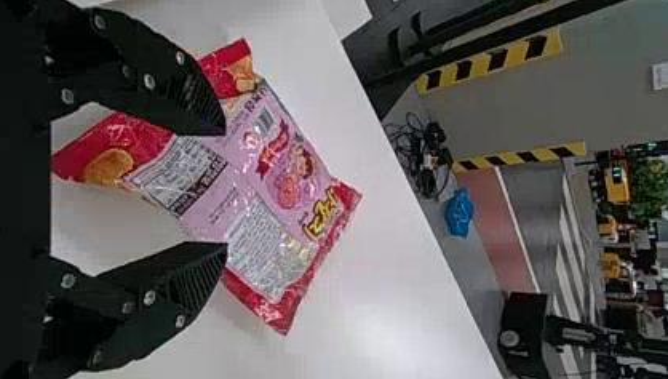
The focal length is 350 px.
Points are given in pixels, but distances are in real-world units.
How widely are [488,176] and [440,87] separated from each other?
1252 mm

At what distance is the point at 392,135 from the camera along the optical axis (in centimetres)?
188.6

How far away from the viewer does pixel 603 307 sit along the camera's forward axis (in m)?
7.991

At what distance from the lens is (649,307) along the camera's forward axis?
8575mm

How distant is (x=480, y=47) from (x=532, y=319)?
2.417 meters

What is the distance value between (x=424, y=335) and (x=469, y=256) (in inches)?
84.15

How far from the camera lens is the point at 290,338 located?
1.195 ft

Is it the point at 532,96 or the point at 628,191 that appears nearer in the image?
the point at 532,96

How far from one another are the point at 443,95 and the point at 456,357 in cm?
179.6

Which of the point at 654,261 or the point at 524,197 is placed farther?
the point at 654,261

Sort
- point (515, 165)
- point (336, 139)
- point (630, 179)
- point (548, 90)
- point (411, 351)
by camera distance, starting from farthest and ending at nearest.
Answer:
point (630, 179) > point (515, 165) > point (548, 90) > point (411, 351) > point (336, 139)

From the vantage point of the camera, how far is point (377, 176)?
506 mm

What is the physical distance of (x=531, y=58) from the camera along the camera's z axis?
69.12 inches

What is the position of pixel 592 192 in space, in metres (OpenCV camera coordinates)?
(5.662, 0.067, 7.439)

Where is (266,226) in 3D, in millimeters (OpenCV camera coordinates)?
(-58, 32, 301)

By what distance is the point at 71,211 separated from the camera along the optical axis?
0.774ft

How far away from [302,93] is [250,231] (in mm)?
188

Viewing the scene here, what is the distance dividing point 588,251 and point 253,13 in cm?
893.0

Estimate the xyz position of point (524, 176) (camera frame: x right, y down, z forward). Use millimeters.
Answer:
(2210, -150, 3955)

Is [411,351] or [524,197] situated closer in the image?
[411,351]

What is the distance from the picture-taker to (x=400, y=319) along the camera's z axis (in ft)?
1.693

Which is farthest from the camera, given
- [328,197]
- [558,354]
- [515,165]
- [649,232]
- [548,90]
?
[649,232]

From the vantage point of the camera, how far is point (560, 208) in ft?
17.806
